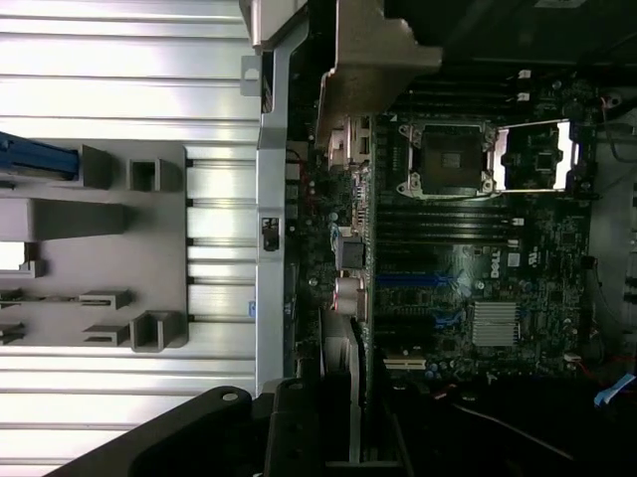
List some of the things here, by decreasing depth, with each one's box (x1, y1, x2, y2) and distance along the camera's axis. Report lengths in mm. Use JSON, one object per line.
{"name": "blue plastic part", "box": [434, 310, 462, 330], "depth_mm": 384}
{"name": "silver heat sink", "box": [472, 301, 519, 347], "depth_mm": 381}
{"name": "computer motherboard", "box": [291, 71, 599, 391], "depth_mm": 379}
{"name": "blue plastic part", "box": [376, 273, 455, 287], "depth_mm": 379}
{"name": "blue plastic part", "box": [0, 132, 80, 180], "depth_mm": 279}

